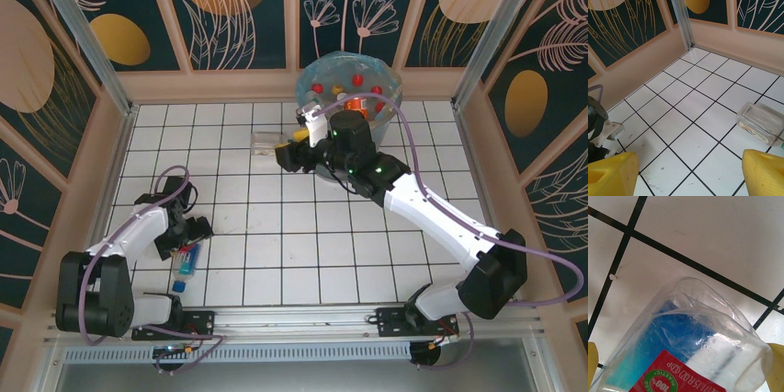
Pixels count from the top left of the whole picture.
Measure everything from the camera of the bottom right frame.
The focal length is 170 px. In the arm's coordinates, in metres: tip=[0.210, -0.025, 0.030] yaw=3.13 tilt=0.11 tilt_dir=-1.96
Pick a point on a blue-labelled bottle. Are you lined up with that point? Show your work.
Blue-labelled bottle: at (685, 335)
Going straight down, the gripper lands at: (678, 351)
Gap right in the picture ≈ 0.003 m
Gap up in the picture ≈ 0.015 m
Picture right, in the arm's axes = (cos(yaw), sin(yaw)) = (cos(3.13), sin(3.13)) = (-1.000, 0.012)
Picture up, in the arm's axes = (-sin(yaw), cos(yaw)) = (-0.012, -1.000)
Move = gap right * picture right + gap up * picture up = 0.003 * (-1.000, 0.012) + 0.015 * (-0.012, -1.000) = (-0.003, -0.015) m
Goal = tip + move = (0.210, -0.025) + (-0.003, -0.015) = (0.207, -0.040) m
Length of the move = sqrt((-0.003)^2 + (-0.015)^2) = 0.015 m
Lined up (within 0.02 m)? 0.015 < 0.02, so yes
